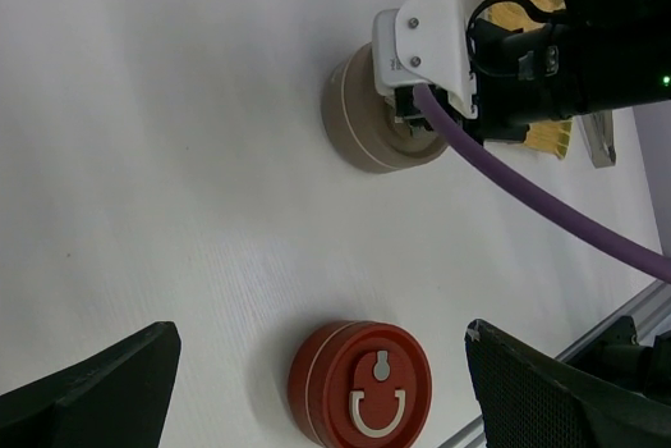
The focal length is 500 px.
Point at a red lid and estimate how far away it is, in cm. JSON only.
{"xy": [361, 374], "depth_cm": 40.0}
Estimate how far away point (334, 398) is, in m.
0.39
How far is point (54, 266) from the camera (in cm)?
33.8
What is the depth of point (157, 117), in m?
0.38
